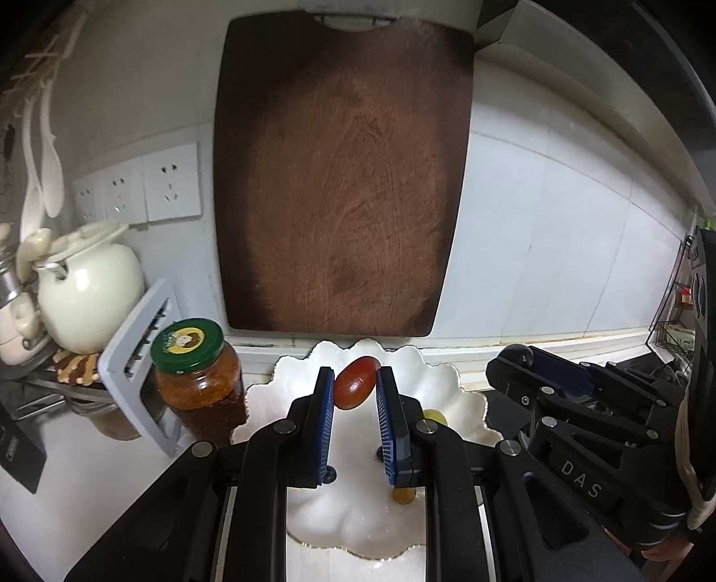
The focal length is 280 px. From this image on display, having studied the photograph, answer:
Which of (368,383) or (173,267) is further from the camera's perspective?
(173,267)

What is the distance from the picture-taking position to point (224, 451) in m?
0.071

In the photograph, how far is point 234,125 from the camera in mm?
217

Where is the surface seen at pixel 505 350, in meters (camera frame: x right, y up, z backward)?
(0.094, -0.029, -0.151)

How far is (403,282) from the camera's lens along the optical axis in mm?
317

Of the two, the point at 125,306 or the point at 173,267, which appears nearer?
the point at 125,306

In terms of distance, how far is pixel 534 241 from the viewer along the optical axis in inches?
13.08

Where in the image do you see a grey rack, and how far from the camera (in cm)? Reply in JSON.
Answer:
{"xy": [134, 358], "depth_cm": 22.0}

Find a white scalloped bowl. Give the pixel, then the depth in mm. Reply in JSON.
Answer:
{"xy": [466, 403], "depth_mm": 311}

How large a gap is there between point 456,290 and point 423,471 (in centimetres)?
33.3

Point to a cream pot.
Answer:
[85,287]

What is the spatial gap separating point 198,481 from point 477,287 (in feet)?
1.272

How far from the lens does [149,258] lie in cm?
30.5

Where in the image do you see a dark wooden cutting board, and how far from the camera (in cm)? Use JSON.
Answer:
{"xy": [340, 179], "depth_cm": 25.7}

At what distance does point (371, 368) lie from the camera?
123 mm

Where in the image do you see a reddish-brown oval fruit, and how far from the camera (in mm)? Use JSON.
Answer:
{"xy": [356, 388], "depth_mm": 116}

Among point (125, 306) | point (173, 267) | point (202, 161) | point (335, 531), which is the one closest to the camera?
point (335, 531)

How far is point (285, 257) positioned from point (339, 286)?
0.070m

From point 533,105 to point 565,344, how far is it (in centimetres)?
44.2

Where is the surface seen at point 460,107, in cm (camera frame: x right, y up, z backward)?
(11.1, 20.5, -21.8)

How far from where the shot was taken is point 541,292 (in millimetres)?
379

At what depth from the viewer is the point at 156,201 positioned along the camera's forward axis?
0.264m

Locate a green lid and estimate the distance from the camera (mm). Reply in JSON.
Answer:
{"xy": [188, 346], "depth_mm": 231}
